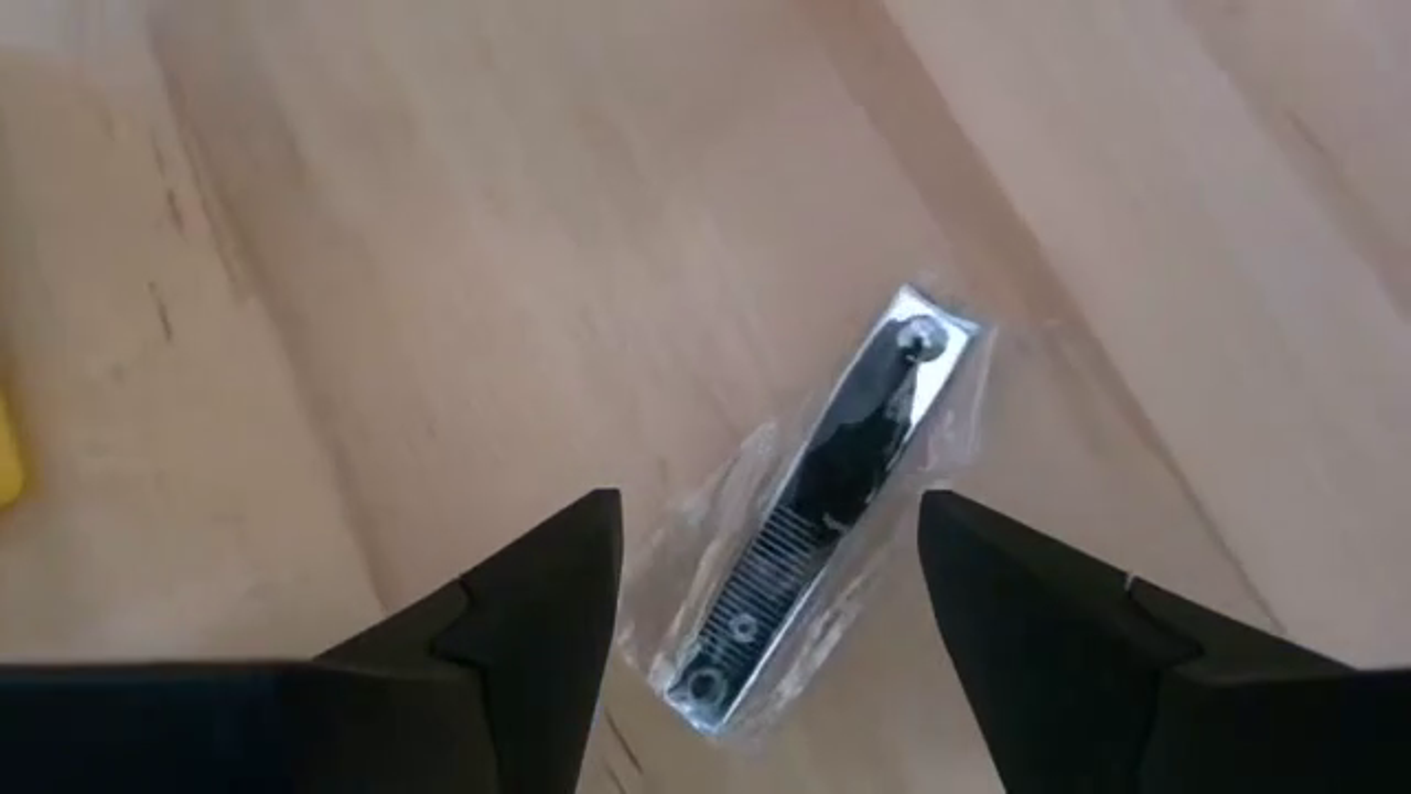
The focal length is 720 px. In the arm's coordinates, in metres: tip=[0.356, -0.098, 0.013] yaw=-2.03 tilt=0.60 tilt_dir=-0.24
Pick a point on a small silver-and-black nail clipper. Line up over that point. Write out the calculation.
Small silver-and-black nail clipper: pixel (827, 519)
Where the gripper would land: (781, 532)
Error right in the picture ~ 0.008 m
Error up in the picture ~ 0.003 m
Picture right, in the arm's axes = (cos(yaw), sin(yaw)) = (cos(-2.03), sin(-2.03)) = (-0.443, -0.896)
Picture up, in the arm's axes = (-sin(yaw), cos(yaw)) = (0.896, -0.443)
Move = error right * picture right + error up * picture up = 0.008 * (-0.443, -0.896) + 0.003 * (0.896, -0.443) = (-0.001, -0.008) m
Target = tip + move = (0.356, -0.098) + (-0.001, -0.008) = (0.355, -0.106) m
Length of the move = sqrt((-0.001)**2 + (-0.008)**2) = 0.008 m
Lined up already (within 0.02 m)? 0.008 < 0.02, so yes
